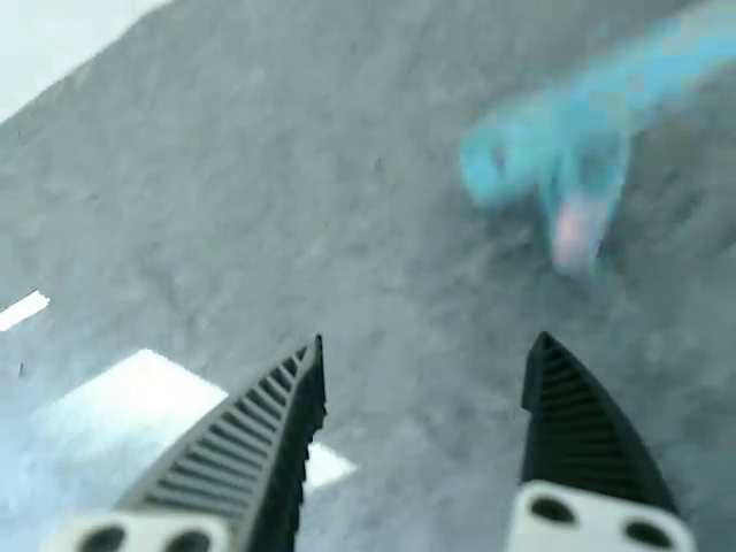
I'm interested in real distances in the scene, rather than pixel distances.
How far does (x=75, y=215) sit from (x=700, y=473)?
408 mm

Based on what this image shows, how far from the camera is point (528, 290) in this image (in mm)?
276

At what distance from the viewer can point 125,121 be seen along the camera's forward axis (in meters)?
0.373

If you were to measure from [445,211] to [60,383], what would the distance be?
278 mm

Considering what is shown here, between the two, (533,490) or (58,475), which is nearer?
(533,490)

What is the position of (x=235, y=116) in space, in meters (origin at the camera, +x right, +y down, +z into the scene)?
(-0.088, -0.108, 0.347)

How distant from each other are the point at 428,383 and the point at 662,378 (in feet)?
0.374

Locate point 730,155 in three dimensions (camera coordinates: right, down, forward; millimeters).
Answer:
(183, -62, 261)

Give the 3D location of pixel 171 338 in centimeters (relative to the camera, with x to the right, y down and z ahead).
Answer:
(-12.4, 3.8, 33.0)

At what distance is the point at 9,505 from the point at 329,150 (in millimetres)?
318

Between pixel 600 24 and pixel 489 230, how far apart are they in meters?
0.131

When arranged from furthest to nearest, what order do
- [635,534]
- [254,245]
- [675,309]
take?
[254,245] > [675,309] > [635,534]

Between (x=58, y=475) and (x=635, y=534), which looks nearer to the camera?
(x=635, y=534)

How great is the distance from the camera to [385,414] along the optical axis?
0.931ft

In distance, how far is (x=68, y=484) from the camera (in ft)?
1.098

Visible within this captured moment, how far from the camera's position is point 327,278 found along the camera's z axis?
30.7cm

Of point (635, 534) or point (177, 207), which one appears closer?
point (635, 534)

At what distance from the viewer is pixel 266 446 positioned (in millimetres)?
92

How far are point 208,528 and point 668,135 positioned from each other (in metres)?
0.288

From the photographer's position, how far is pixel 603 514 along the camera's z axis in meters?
0.072

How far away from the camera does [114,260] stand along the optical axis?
0.354m

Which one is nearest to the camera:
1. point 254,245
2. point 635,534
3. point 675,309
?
point 635,534

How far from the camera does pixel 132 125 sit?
370 mm
